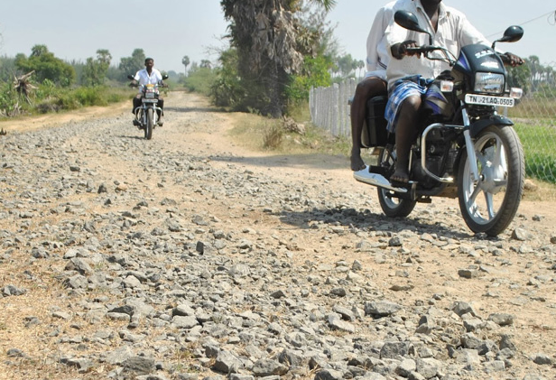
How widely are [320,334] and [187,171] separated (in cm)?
694

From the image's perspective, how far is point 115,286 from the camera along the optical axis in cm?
410

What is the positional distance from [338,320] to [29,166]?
719cm

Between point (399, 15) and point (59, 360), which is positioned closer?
point (59, 360)

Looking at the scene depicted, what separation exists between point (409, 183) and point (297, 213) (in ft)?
4.21

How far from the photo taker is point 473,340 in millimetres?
3226

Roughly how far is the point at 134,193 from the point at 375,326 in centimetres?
459

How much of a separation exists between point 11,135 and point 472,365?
1479cm

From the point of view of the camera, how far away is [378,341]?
3282 millimetres

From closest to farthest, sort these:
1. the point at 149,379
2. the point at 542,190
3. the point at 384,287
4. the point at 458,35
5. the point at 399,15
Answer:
the point at 149,379 < the point at 384,287 < the point at 399,15 < the point at 458,35 < the point at 542,190

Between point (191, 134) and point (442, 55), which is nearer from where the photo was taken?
point (442, 55)

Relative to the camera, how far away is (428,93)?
5.91 m

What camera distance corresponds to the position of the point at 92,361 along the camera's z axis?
9.75ft

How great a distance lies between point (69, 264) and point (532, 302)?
2614mm

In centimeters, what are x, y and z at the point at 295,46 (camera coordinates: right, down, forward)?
(83, -676, 3548)

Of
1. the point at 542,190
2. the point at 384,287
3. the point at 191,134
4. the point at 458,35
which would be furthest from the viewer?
the point at 191,134

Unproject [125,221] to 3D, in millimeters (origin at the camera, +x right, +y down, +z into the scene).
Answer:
(-1199, 248, 5918)

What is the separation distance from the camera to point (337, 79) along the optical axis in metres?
32.5

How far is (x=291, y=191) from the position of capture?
854 centimetres

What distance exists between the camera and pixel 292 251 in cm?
519

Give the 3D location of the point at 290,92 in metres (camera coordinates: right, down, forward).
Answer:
(0.56, -4.47, 34.57)

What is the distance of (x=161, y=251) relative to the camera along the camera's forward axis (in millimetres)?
4981

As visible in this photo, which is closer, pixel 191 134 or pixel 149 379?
pixel 149 379
